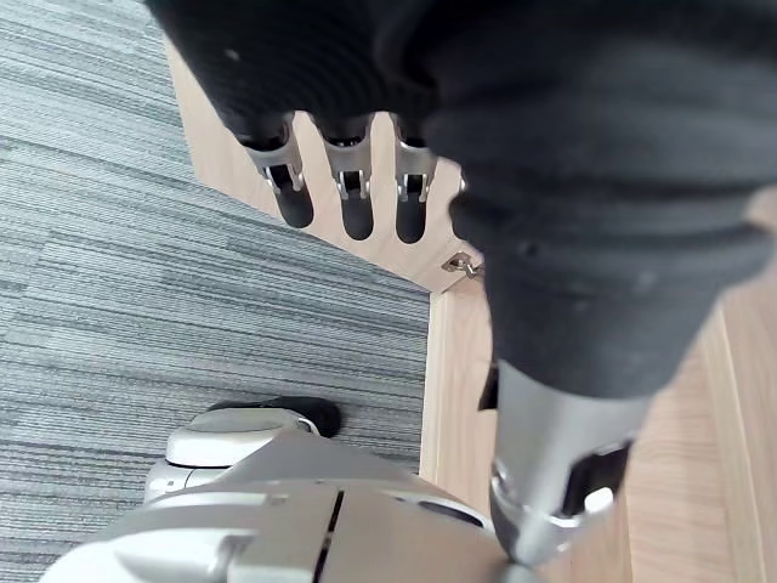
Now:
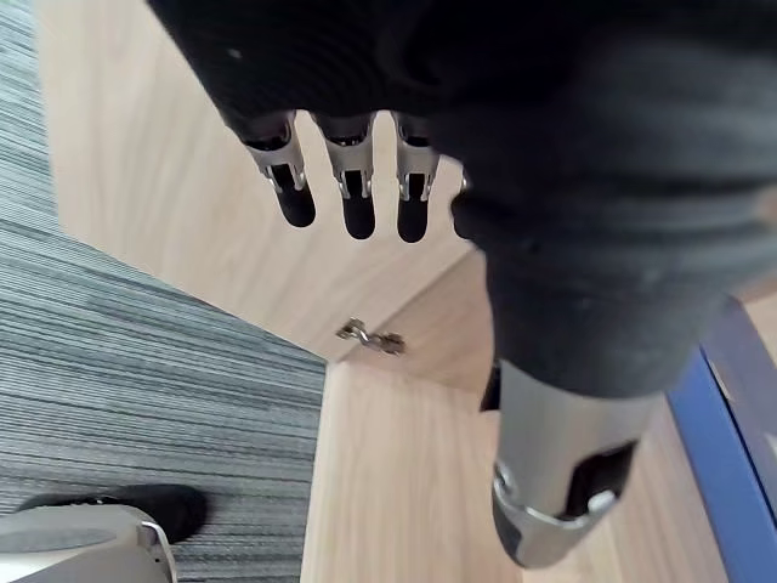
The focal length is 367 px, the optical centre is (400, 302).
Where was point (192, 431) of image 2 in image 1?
[323, 353]
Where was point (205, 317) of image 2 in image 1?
[321, 252]
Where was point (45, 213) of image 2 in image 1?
[180, 162]
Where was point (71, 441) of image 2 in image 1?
[235, 359]
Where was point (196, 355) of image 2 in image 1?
[317, 287]
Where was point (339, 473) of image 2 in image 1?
[449, 393]
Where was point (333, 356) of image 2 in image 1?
[437, 287]
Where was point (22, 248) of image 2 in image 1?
[169, 197]
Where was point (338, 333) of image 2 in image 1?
[443, 266]
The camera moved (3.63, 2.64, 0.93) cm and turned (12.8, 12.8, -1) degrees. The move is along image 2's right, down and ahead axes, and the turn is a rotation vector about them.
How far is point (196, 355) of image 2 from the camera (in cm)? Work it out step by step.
Same point in image 1: (317, 287)
Lens distortion: small
With the camera's turn undone = (317, 287) rotated by (-12.8, -12.8, 1) degrees = (222, 370)
Disparity in x = 222 - 196 = 26 px
Pixels from centre = 222 - 400 = -178 px
Depth = (focal length * move right - pixels from centre * move ahead) / disparity = (367 * 3.63 - (-178) * 0.93) / 26 = (1332.21 - (-165.54)) / 26 = 1497.75 / 26 = 57.6 cm
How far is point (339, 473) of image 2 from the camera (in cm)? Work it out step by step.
Same point in image 1: (449, 393)
Lens distortion: small
With the camera's turn undone = (449, 393) rotated by (-12.8, -12.8, 1) degrees = (364, 487)
Disparity in x = 364 - 339 = 25 px
Pixels from centre = 364 - 400 = -36 px
Depth = (focal length * move right - pixels from centre * move ahead) / disparity = (367 * 3.63 - (-36) * 0.93) / 25 = (1332.21 - (-33.48)) / 25 = 1365.69 / 25 = 54.6 cm
